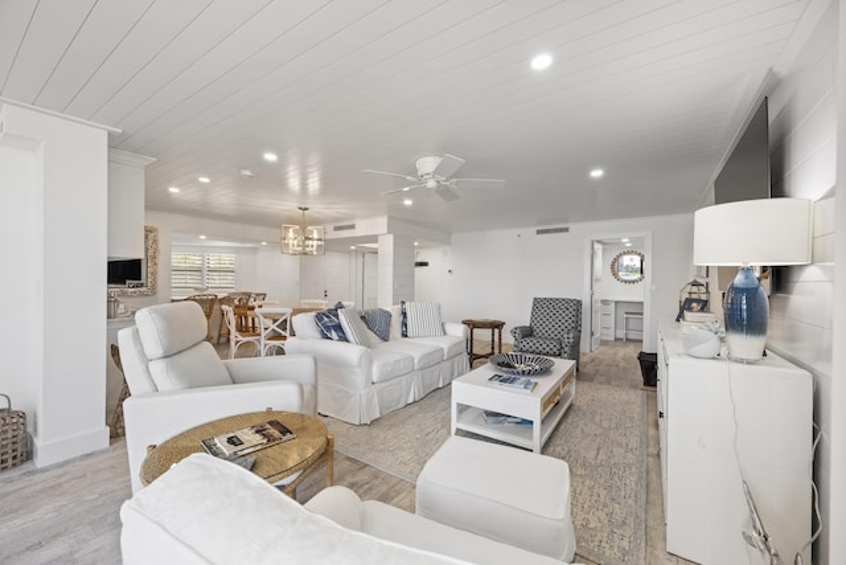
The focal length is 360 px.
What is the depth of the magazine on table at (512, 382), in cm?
269.7
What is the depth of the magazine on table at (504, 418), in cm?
278.1
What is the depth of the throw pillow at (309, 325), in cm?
354.7
